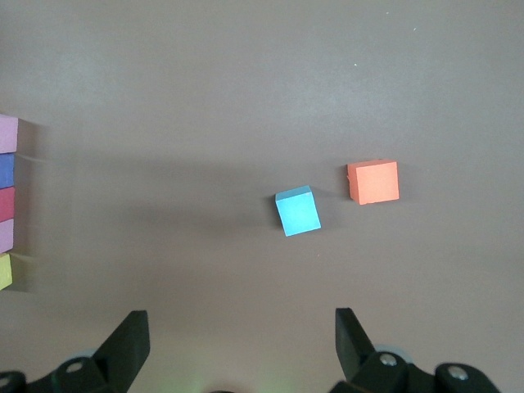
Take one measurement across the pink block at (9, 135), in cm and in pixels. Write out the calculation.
True size: about 6.0 cm
Endpoints: (9, 116), (9, 151)
Apparent size = 151 - 116 = 35 px
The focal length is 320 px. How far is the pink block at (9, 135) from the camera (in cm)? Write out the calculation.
Depth = focal length * true size / apparent size = 320 * 6.0 / 35 = 54.9 cm
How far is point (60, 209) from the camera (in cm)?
57.4
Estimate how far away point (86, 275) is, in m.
0.60
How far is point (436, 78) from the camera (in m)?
0.50
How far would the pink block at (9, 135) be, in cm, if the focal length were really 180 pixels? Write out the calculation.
Depth = focal length * true size / apparent size = 180 * 6.0 / 35 = 30.9 cm
